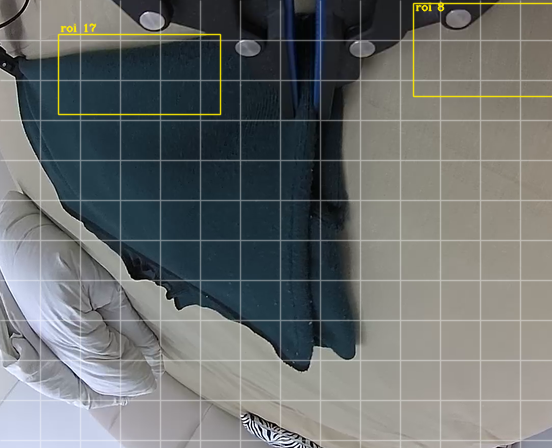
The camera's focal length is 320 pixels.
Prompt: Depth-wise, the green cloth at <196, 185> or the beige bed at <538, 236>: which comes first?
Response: beige bed

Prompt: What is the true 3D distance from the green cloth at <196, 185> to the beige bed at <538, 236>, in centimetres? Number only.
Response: 18.1

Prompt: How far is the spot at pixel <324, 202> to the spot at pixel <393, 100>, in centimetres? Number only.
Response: 6.1

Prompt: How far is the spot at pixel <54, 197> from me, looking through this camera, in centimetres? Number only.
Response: 51.9

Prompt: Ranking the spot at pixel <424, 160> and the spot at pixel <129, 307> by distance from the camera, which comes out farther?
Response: spot at pixel <129, 307>

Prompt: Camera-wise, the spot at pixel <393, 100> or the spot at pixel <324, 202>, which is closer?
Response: spot at pixel <393, 100>

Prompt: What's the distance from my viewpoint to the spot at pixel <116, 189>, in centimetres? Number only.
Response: 25.4

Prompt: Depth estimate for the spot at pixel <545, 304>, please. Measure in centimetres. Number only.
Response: 11.9

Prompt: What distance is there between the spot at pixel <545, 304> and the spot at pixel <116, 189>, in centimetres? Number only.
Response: 32.4

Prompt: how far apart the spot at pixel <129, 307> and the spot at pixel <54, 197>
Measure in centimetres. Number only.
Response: 36.2

